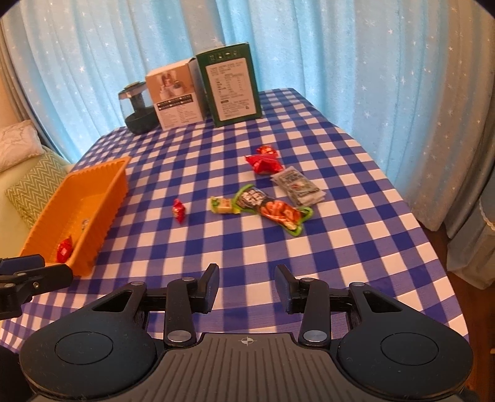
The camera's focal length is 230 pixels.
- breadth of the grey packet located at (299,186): 4.1 centimetres.
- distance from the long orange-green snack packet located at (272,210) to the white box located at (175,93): 48.4 centimetres.
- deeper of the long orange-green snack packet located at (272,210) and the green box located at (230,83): The green box.
